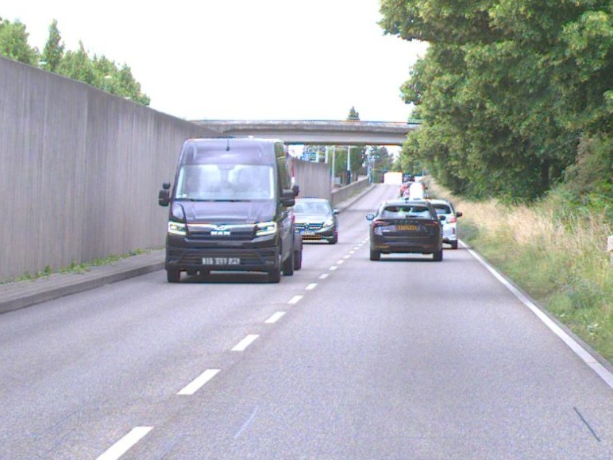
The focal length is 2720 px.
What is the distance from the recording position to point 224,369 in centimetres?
2388

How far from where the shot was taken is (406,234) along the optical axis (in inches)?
2550

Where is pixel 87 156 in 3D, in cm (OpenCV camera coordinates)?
(-367, -124, 4601)

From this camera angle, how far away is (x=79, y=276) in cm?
4307

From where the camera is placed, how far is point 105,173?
48346 millimetres

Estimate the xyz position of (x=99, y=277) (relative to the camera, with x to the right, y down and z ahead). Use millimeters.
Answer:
(-3293, 751, 43647)

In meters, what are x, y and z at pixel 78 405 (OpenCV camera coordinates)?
(-1.65, 1.27, 19.89)

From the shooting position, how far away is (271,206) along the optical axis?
159ft

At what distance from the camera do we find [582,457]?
52.7 feet

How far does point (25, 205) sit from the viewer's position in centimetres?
3985

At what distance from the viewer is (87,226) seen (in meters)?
46.4

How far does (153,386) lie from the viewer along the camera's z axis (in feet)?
71.1
